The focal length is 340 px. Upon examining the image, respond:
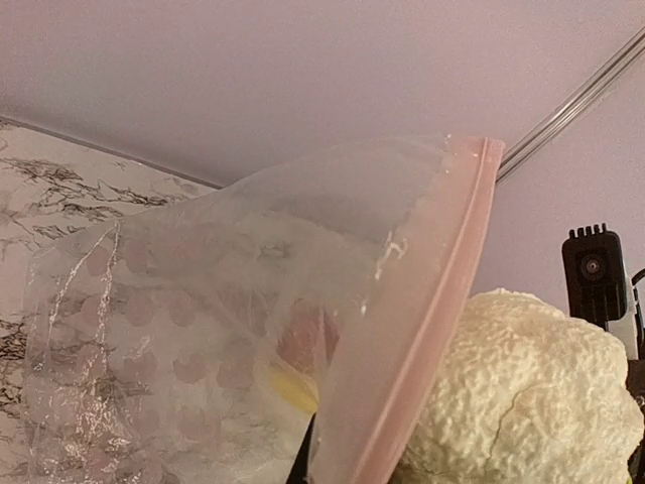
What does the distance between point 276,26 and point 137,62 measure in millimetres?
186

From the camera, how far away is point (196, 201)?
0.459m

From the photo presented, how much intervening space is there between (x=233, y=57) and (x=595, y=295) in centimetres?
45.6

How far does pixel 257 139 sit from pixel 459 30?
0.359 metres

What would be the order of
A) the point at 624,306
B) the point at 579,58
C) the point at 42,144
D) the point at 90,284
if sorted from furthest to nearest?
the point at 579,58 > the point at 42,144 > the point at 90,284 > the point at 624,306

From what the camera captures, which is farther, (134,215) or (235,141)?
(235,141)

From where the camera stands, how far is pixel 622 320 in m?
0.139

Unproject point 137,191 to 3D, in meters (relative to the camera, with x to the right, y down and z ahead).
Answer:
(-0.256, -0.077, 0.403)

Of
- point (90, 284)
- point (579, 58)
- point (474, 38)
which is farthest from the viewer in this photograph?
point (579, 58)

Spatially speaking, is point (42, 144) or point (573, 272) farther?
point (42, 144)

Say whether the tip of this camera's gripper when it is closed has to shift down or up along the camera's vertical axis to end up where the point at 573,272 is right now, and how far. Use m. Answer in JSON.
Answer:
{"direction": "up", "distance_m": 0.039}

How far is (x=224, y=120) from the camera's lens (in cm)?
45.4

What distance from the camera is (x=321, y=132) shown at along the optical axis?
0.520 m

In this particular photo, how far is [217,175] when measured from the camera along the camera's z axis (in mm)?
524

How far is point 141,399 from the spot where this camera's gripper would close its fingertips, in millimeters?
260

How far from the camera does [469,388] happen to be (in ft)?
0.210

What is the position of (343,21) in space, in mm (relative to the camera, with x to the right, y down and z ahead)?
(19, -302, 384)

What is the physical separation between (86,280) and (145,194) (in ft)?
0.527

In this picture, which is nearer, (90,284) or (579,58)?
(90,284)

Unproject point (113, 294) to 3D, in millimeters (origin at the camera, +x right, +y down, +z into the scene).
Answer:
(-225, 48, 304)

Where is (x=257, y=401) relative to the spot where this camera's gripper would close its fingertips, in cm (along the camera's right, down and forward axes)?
(-7.7, 10.9, 23.9)

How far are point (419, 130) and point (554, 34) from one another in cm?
33.3

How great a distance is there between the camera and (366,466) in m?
0.061

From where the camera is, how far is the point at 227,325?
352mm

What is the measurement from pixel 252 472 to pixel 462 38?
63.7cm

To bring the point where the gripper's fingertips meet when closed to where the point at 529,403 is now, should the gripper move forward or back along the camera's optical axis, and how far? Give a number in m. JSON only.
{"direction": "back", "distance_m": 0.034}

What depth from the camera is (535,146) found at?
62.9cm
